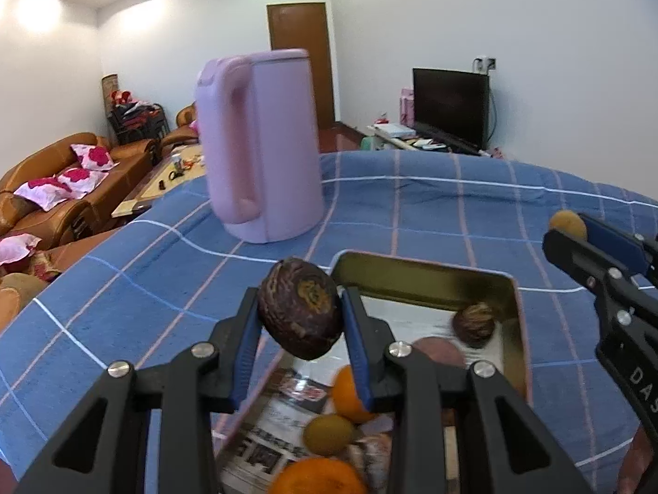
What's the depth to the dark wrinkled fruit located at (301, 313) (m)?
0.099 m.
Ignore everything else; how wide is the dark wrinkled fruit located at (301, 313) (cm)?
3.7 cm.
